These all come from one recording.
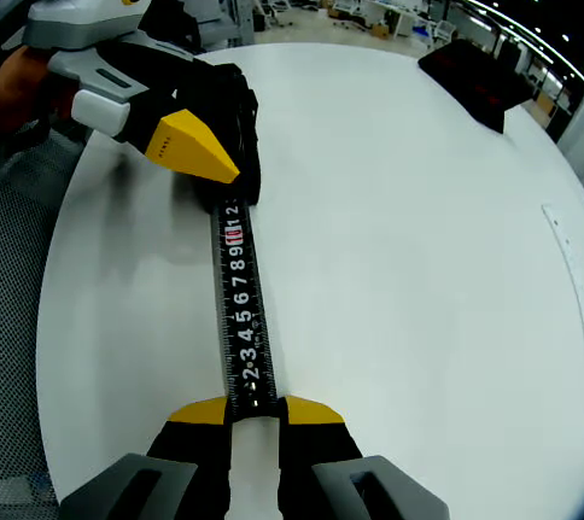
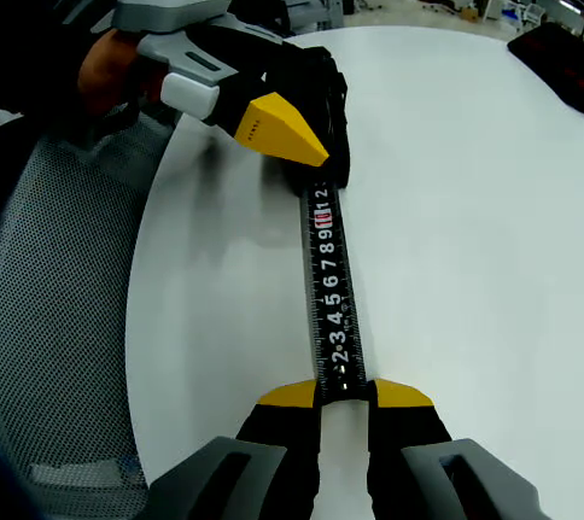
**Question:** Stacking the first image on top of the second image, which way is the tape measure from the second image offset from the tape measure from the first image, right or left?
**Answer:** right

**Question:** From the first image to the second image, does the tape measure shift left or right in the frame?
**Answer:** right

